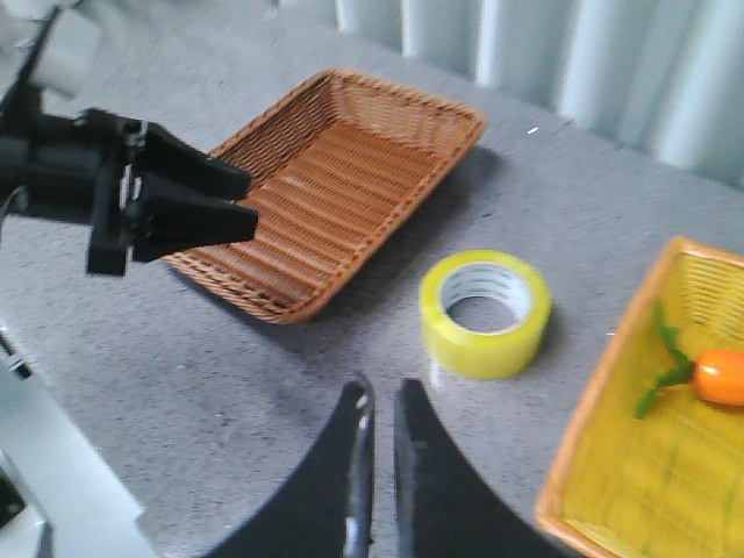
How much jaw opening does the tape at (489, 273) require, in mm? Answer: approx. 107 millimeters
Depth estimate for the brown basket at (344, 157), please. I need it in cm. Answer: approx. 69.9 centimeters
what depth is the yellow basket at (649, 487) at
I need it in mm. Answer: approx. 411 millimeters
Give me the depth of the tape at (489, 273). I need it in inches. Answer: approx. 20.9 inches
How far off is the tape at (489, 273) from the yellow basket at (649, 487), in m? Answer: approx. 0.213 meters
